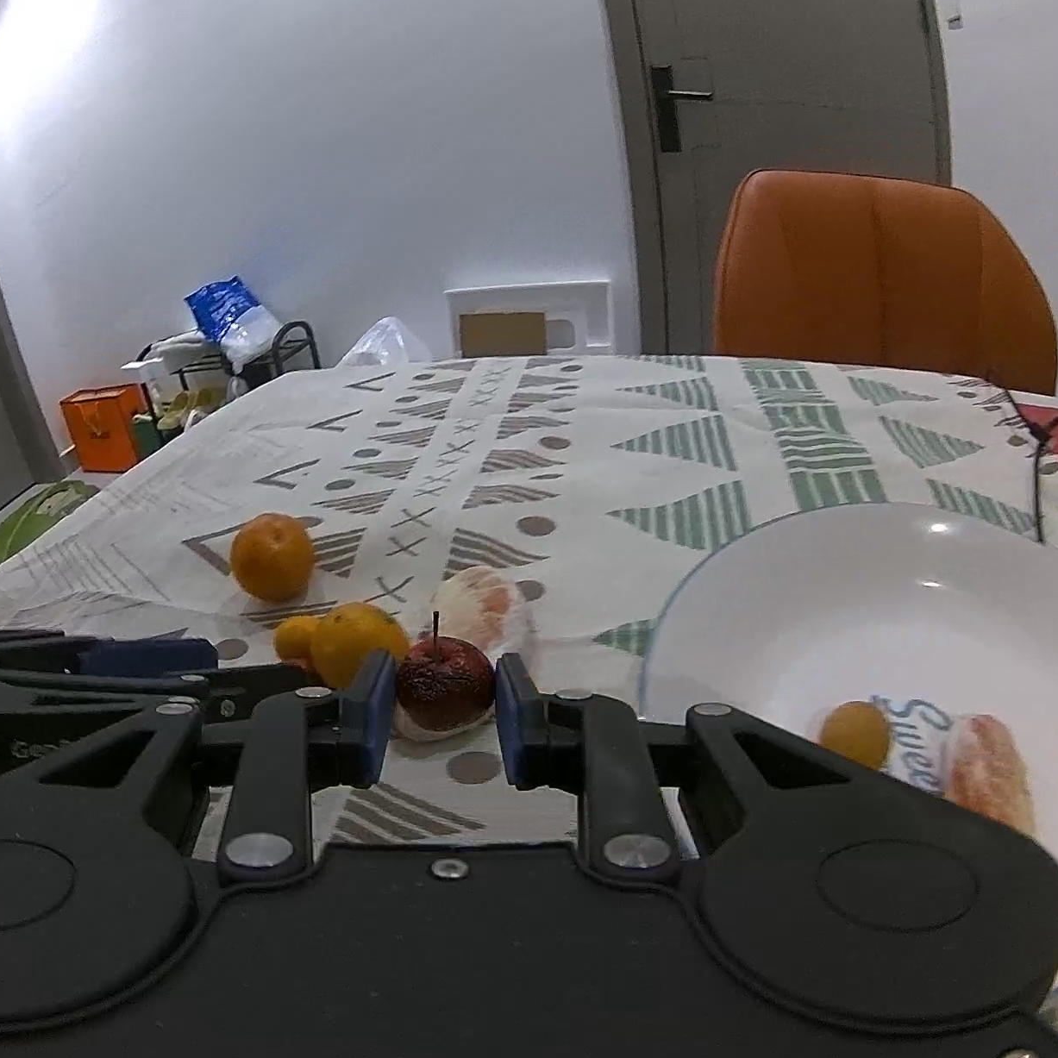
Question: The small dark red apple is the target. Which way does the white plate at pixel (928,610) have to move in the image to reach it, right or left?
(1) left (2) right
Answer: 1

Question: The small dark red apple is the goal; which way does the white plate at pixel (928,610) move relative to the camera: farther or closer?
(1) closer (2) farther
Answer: 1

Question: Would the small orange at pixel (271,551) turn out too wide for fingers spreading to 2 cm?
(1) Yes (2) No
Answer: 1

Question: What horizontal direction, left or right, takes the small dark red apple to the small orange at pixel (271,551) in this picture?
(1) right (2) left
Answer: 2

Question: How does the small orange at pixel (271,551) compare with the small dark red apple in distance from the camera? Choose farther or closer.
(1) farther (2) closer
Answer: 1

